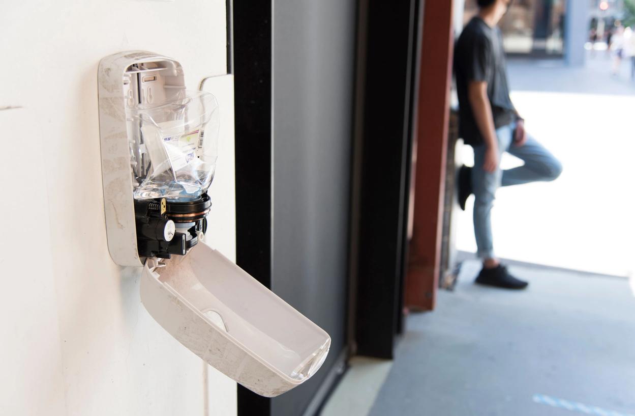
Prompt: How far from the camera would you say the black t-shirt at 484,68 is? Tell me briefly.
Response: Looks like 4.60 m.

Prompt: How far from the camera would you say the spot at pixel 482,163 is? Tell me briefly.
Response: Looks like 4.89 m.

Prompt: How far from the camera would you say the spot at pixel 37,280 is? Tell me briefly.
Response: Looks like 2.04 m.

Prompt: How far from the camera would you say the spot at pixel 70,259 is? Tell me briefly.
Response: Looks like 2.12 m.

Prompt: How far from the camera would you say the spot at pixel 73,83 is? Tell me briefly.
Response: Looks like 2.09 m.

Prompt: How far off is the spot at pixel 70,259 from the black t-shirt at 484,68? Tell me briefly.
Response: ~2.94 m

